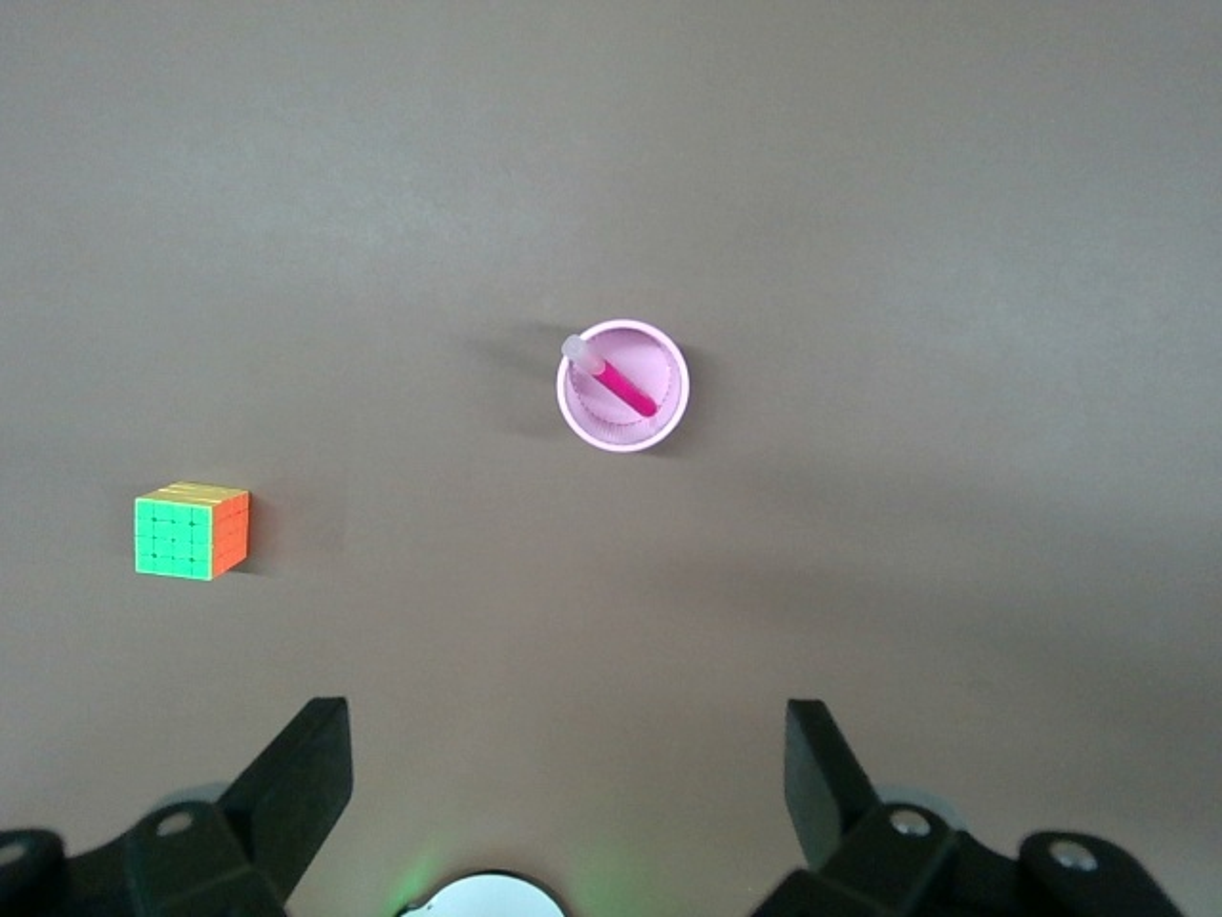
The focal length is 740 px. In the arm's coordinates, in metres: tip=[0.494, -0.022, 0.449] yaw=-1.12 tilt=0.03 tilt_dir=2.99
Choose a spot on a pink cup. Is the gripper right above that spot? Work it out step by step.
Pink cup: pixel (673, 411)
Going straight down, the gripper lands at: (614, 479)
Error right in the image ≈ 0.044 m
Error up in the image ≈ 0.059 m
Image right, in the arm's axes = (cos(yaw), sin(yaw)) = (cos(-1.12), sin(-1.12)) = (0.436, -0.900)
Image up, in the arm's axes = (-sin(yaw), cos(yaw)) = (0.900, 0.436)
Move = error right × image right + error up × image up = 0.044 × (0.436, -0.900) + 0.059 × (0.900, 0.436) = (0.072, -0.014) m
Target = tip + move = (0.494, -0.022) + (0.072, -0.014) = (0.566, -0.036) m
Distance to move = √(0.072² + (-0.014)²) = 0.073 m
Lined up (within 0.02 m)? 0.073 ≥ 0.02, so no
